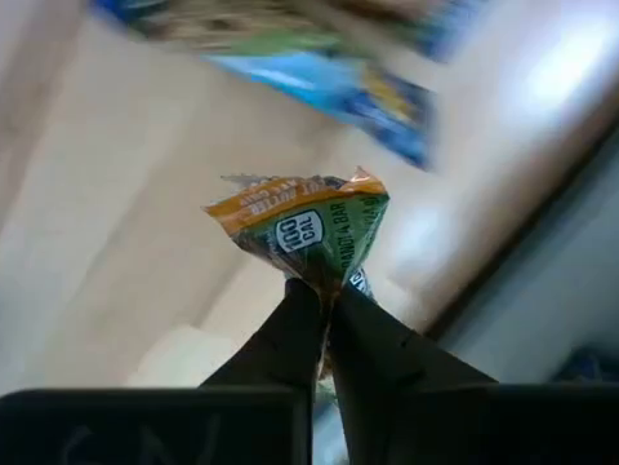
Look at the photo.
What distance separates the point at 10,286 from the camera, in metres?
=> 0.165 metres.
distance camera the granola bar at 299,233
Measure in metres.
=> That's 0.095 metres.
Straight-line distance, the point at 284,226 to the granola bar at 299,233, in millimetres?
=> approx 4 millimetres
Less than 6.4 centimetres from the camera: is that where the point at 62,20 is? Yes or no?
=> No.
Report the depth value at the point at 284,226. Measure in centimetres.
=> Depth: 9.5 centimetres.
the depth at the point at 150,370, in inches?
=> Close to 8.3 inches.
